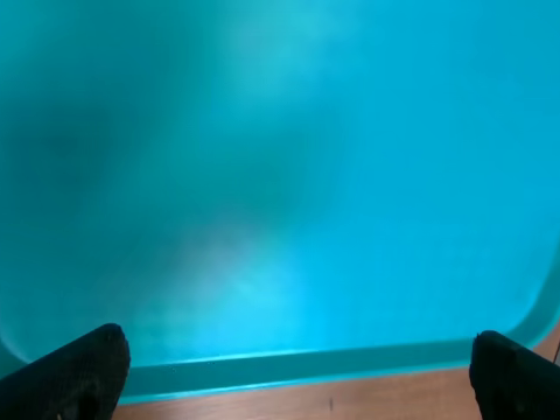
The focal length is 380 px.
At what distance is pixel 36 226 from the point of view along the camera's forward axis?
0.670 ft

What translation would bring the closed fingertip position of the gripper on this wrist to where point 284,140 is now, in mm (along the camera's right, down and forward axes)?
(-2, -73, 117)

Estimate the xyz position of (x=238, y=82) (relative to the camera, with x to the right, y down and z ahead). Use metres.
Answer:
(-0.021, -0.066, 0.196)

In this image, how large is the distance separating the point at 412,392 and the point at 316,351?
11.2 cm

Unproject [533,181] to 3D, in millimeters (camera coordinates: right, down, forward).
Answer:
(181, -20, 258)

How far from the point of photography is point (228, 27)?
18.6cm

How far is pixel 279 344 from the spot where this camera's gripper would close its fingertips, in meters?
0.182

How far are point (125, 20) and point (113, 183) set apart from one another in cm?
8.0

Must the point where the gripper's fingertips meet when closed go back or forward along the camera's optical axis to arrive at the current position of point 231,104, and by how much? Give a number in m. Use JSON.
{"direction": "forward", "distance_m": 0.105}

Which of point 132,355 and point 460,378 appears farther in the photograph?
point 460,378

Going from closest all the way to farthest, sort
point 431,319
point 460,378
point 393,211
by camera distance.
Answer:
1. point 393,211
2. point 431,319
3. point 460,378

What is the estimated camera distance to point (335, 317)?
0.267 m

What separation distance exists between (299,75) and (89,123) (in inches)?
4.26

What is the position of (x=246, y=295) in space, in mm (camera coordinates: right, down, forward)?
(-21, 55, 245)

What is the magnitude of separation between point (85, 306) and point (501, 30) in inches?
11.48

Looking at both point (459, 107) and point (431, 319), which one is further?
point (431, 319)

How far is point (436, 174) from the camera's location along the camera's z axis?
240 millimetres

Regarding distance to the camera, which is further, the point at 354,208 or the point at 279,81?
the point at 354,208

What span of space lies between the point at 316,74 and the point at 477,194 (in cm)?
14.1

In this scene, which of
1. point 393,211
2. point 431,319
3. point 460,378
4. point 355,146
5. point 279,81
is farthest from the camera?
point 460,378

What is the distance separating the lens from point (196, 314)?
0.243 meters

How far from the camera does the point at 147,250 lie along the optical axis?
0.725ft

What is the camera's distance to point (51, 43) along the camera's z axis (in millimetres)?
175

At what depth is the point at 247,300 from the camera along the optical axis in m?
0.247

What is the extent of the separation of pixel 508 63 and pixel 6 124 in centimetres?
27.4

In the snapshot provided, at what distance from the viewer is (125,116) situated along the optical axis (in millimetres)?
192

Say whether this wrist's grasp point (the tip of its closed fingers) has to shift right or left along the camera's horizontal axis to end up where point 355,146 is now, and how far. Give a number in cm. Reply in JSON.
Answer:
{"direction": "right", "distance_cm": 4.0}
